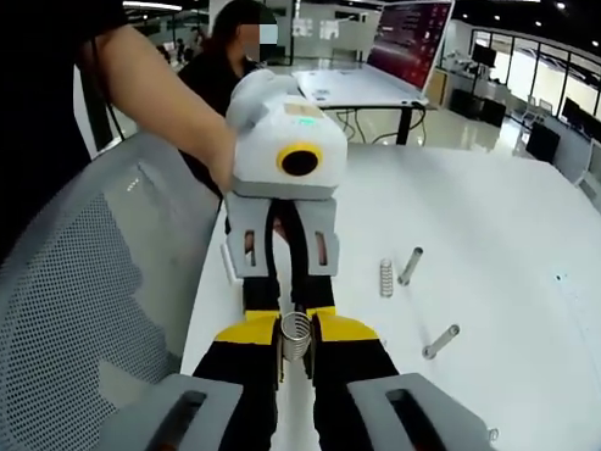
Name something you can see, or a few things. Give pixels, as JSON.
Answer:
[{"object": "mesh-backed chair", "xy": [71, 319]}]

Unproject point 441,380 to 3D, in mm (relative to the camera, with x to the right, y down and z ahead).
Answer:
(149, 165, 205)

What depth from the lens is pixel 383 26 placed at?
1.850 ft

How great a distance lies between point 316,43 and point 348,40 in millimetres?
695

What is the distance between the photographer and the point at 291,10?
407.7 centimetres

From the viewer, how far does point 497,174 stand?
566 millimetres

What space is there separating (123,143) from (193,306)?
217mm

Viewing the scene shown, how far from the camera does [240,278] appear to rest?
164mm

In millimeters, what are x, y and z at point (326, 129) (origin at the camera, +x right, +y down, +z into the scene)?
(15, -55, 142)

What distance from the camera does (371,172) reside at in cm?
52.0

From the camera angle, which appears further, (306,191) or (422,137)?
(422,137)

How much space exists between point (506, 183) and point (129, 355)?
32.98 inches

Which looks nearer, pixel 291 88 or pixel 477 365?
pixel 291 88

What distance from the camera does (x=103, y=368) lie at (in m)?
0.160

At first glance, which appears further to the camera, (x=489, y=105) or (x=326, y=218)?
(x=489, y=105)

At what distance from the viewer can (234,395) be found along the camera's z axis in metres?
0.055

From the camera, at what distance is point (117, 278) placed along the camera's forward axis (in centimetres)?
21.2

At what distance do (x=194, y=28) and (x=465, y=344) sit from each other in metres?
5.875
